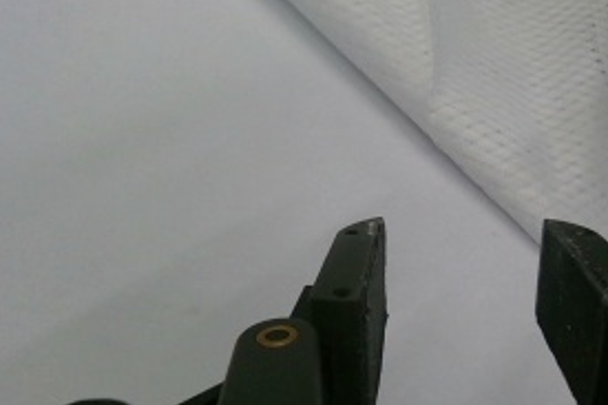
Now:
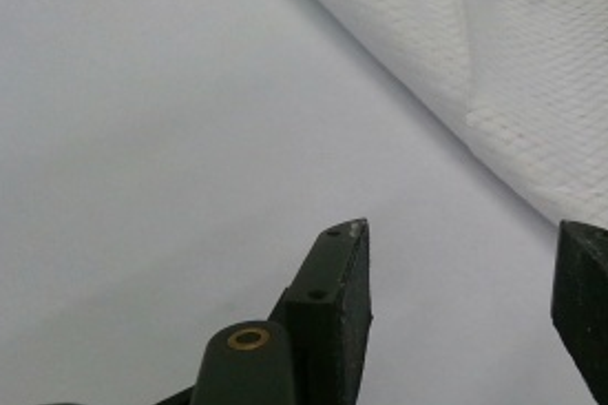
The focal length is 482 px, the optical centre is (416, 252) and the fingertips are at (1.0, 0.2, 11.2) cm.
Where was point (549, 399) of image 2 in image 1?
[529, 396]
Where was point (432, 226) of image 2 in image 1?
[412, 225]
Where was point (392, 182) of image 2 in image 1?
[374, 181]
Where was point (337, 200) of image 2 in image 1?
[328, 200]
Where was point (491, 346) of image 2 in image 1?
[473, 344]
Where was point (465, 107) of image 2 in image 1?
[427, 107]
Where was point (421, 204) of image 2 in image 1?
[401, 203]
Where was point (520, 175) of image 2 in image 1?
[488, 173]
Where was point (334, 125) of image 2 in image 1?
[315, 125]
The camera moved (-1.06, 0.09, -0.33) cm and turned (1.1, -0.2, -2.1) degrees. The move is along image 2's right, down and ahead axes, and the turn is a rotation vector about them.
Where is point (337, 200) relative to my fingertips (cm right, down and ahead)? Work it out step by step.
In image 1: (328, 200)
Lens distortion: small
Corrected for the turn = (328, 200) rotated by (-1.1, 0.2, 2.1) degrees = (332, 206)
Parallax in y = 206 - 200 = 6 px, too small to triangulate
Depth by eye ≈ 18.0 cm
Right of the camera = (x - centre x) * depth / focal length = (337 - 416) * 18.0 / 482 = -3.0 cm
Down from the camera = (y - centre y) * depth / focal length = (200 - 252) * 18.0 / 482 = -1.9 cm
Offset = (right, down, depth) - fingertips = (-3.0, -1.9, 18.0) - (1.0, 0.2, 11.2) = (-4.0, -2.1, 6.8) cm
Would closing now pinch that exact spot? no
